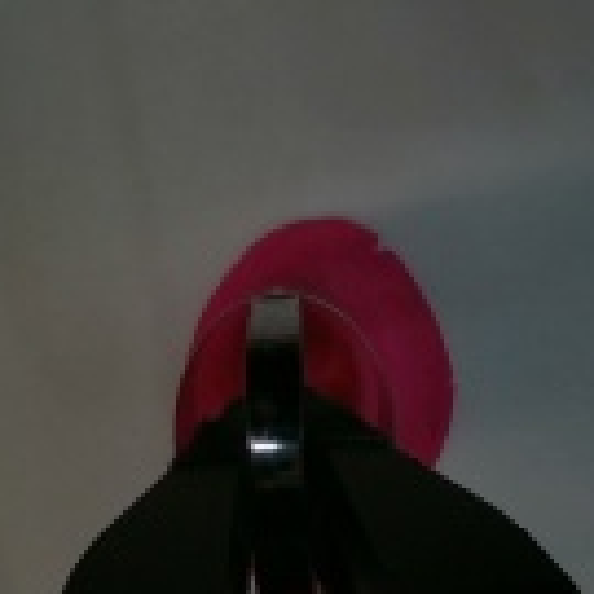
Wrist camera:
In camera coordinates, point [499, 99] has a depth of 8.3 inches.
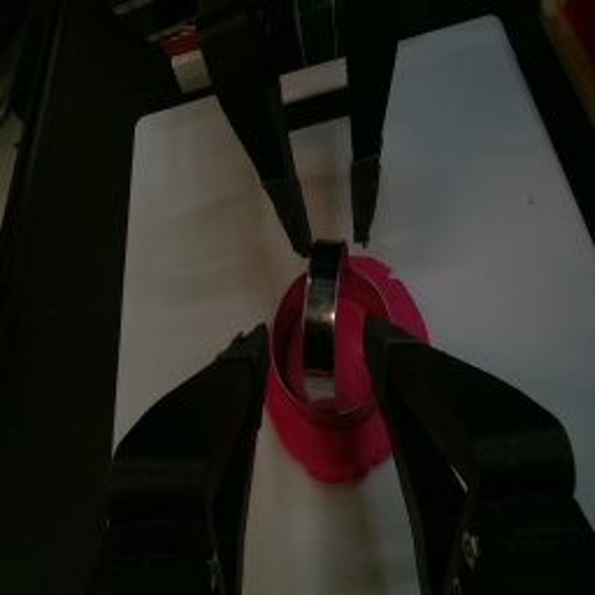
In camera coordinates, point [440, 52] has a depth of 10.1 inches.
